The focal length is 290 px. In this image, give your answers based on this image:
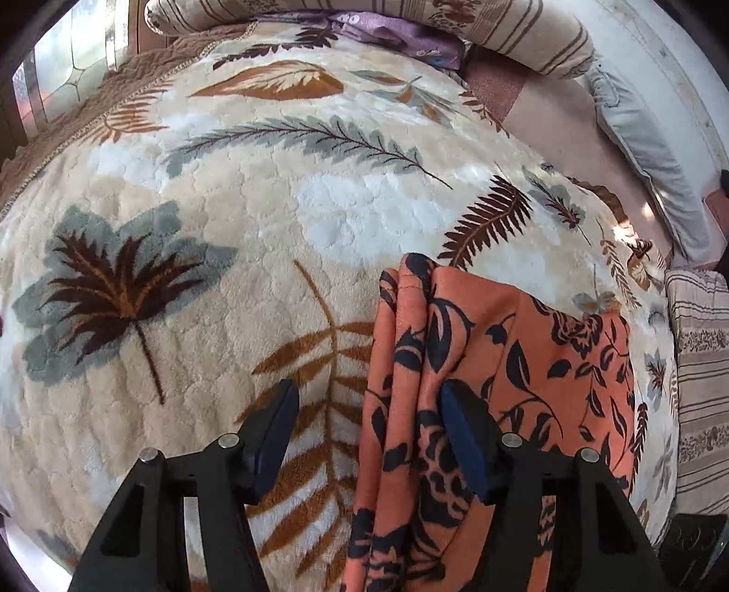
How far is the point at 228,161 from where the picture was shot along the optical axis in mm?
171

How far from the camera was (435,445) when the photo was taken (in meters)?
0.091

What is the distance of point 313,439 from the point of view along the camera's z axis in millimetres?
115

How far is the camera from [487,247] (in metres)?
0.222

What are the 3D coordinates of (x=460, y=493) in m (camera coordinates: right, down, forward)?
(0.036, 0.073, 0.083)

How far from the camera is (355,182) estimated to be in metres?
0.199

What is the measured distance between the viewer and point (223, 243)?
14.5 cm

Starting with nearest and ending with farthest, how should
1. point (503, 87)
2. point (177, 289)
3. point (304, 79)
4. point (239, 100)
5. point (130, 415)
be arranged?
point (130, 415), point (177, 289), point (239, 100), point (304, 79), point (503, 87)

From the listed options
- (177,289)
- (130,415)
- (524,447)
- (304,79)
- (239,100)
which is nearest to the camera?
(524,447)

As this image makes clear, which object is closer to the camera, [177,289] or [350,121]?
[177,289]

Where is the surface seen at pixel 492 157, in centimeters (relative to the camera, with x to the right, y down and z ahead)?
(16.1, -17.7, 30.5)

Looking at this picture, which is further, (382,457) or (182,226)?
(182,226)

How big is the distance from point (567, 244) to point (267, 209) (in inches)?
13.41

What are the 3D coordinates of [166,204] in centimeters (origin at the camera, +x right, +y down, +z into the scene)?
(-12.4, -5.9, 14.1)

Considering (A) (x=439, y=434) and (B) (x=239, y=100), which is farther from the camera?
(B) (x=239, y=100)

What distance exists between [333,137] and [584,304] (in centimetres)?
30.9

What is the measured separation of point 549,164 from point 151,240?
53.7cm

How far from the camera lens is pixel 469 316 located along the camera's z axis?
0.115 meters

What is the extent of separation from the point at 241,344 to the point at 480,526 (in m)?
0.135

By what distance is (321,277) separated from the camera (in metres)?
0.157

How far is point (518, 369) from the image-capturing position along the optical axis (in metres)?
0.123

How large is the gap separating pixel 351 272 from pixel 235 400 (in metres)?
0.095

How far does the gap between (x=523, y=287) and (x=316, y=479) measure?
0.214 meters
